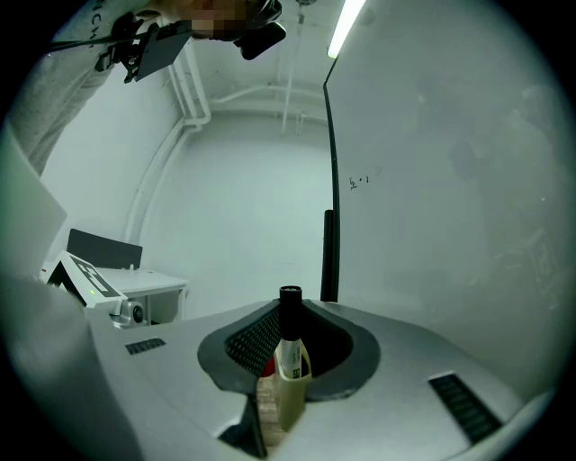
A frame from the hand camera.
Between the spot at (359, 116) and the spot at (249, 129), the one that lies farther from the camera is the spot at (249, 129).
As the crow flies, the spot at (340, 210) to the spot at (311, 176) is 1.68 meters.
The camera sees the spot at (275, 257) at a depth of 1.44 meters.
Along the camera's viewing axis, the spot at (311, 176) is 1.75 meters out.
